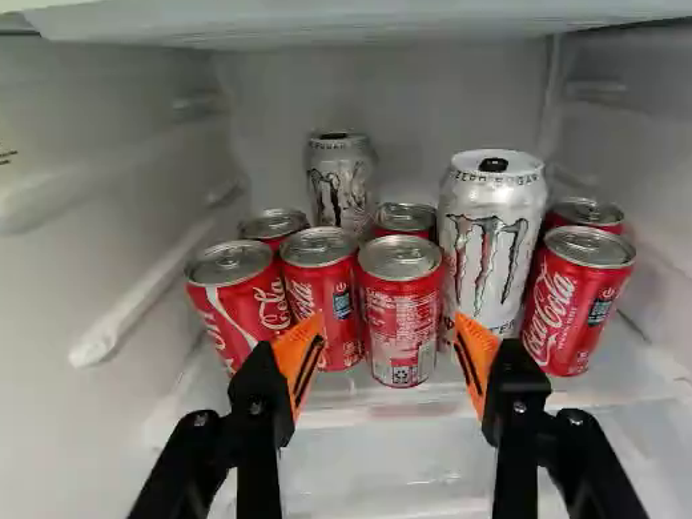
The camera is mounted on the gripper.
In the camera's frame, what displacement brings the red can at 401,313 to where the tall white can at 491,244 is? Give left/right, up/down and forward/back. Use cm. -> right by 5.9cm, then up by 4.3cm, then forward by 1.4cm
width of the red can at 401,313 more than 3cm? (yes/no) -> yes
